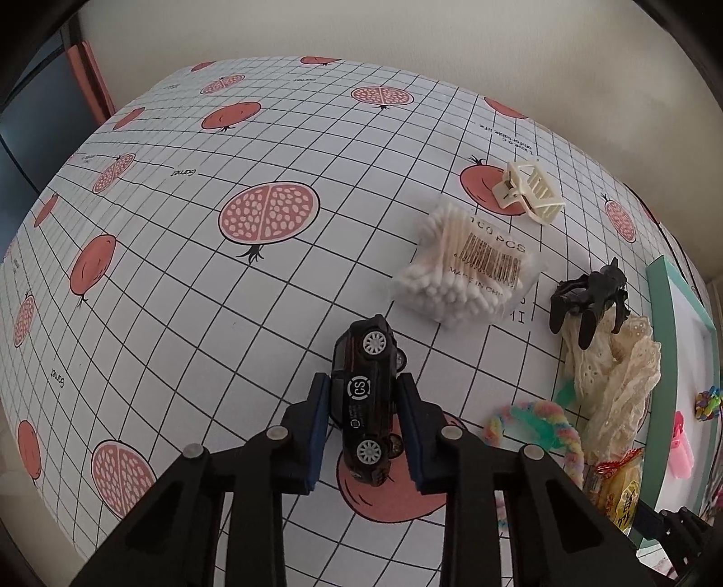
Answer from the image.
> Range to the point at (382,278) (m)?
0.159
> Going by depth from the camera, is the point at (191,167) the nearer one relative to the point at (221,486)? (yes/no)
No
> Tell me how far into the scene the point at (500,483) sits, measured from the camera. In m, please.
0.062
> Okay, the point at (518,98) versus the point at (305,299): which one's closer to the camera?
point at (305,299)
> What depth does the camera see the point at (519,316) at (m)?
0.154
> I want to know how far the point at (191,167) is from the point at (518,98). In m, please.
0.473
